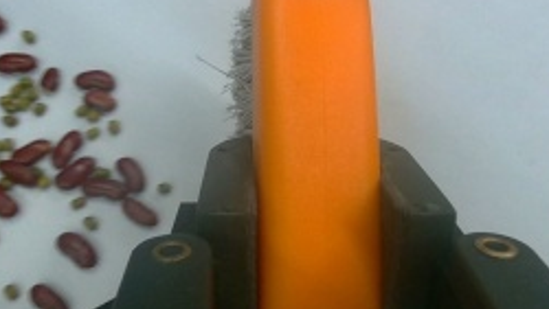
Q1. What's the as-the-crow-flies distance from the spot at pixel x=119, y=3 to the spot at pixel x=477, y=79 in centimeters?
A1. About 16.9 cm, straight-line.

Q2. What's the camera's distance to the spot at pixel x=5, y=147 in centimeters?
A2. Its depth is about 17.9 cm.

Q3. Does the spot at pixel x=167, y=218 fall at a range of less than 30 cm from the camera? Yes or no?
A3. yes

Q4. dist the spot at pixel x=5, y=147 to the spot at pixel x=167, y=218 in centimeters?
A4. ~6.7 cm

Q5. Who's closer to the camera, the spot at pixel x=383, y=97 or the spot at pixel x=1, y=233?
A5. The spot at pixel x=1, y=233 is nearer.

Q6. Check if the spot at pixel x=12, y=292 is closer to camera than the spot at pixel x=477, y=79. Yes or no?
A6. yes

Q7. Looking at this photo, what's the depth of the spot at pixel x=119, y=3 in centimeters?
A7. Its depth is about 21.3 cm.

